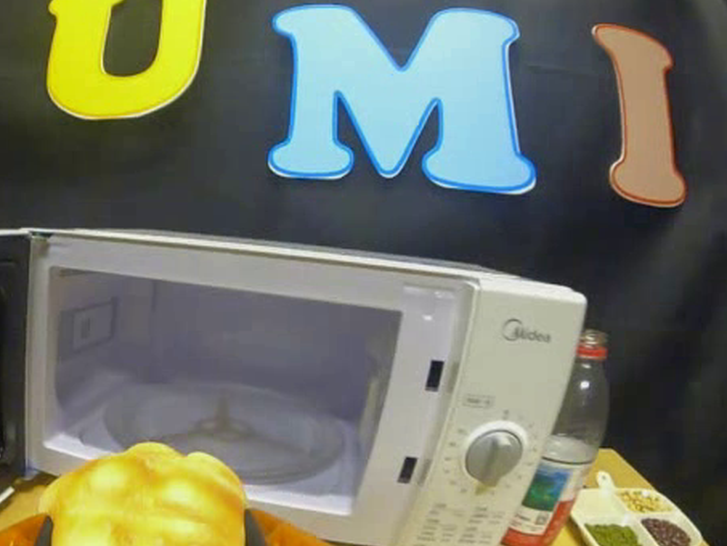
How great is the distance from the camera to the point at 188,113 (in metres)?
0.682

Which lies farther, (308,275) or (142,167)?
(142,167)

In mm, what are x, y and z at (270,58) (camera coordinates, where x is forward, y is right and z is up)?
(676, -104, 343)

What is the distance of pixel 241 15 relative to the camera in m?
0.680

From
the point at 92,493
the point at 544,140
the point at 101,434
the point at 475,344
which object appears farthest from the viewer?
the point at 544,140

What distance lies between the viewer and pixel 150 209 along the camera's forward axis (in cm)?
68.9

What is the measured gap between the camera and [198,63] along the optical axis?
682mm

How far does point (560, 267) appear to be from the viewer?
2.200ft

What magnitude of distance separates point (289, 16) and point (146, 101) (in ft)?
0.841

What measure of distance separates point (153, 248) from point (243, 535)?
0.832 ft

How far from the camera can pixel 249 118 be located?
2.230 ft

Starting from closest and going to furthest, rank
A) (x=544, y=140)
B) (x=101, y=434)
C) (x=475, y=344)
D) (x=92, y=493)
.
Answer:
(x=92, y=493), (x=475, y=344), (x=101, y=434), (x=544, y=140)

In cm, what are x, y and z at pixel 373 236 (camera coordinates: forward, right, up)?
(67.2, 1.4, 5.2)

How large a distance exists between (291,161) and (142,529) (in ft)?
2.028

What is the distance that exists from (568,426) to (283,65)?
0.604m

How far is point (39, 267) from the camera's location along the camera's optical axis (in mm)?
324

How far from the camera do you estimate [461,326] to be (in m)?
0.312

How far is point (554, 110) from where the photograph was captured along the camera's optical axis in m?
0.654

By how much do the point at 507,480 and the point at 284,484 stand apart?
172mm

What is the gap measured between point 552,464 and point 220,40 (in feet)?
2.330

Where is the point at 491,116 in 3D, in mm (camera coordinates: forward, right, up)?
(655, 184, 228)

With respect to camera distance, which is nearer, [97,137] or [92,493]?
[92,493]

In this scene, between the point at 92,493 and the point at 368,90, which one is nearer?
the point at 92,493
